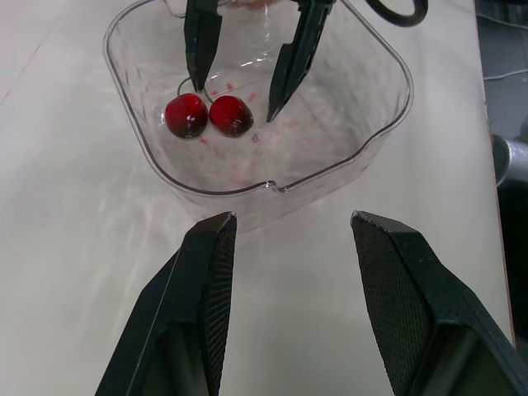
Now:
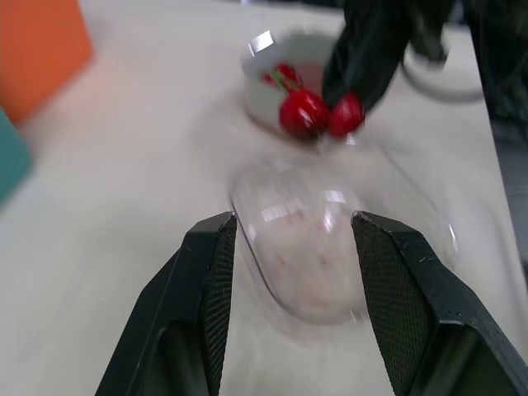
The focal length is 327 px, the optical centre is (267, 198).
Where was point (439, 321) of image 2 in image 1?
on the gripper
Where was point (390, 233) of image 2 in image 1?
on the gripper
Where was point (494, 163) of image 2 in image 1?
[470, 25]
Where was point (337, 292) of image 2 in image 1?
[279, 183]
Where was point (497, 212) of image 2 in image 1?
[469, 81]
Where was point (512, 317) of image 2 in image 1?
[475, 194]
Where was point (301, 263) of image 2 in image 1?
[236, 154]
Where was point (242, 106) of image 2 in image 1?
out of view
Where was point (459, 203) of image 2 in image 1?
[426, 73]
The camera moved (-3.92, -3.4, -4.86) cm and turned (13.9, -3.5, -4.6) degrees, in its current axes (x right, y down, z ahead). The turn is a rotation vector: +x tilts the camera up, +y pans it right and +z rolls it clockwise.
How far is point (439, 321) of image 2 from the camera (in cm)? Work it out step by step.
Match in image 1: it moves with the camera, so can't triangulate
Depth by eye ≈ 5.5 cm
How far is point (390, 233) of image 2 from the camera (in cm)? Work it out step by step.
Match in image 1: it moves with the camera, so can't triangulate
Depth by eye ≈ 7.3 cm
